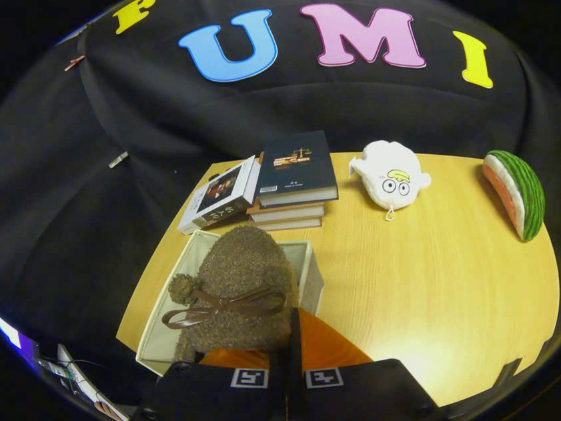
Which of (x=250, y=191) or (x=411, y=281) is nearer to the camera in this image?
(x=411, y=281)

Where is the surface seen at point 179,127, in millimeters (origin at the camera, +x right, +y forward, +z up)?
(-387, 720, 368)

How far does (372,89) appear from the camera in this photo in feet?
1.754

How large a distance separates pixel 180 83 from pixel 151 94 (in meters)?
0.135

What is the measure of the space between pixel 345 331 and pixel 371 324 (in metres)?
0.045

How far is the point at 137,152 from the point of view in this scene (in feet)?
2.567

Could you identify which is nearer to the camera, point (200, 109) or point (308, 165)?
point (308, 165)

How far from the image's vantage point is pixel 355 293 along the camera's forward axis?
346 mm

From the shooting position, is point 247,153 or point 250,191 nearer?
point 250,191

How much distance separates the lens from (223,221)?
1.868 feet

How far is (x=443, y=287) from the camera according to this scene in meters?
0.292

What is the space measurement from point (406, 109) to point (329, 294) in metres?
0.671

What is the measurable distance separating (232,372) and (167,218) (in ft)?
3.414

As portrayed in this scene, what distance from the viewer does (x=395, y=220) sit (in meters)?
0.430

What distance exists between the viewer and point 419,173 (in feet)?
1.343

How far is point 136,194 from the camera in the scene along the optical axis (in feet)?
2.770

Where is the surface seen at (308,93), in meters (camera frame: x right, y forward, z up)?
(0.083, 0.591, 0.424)
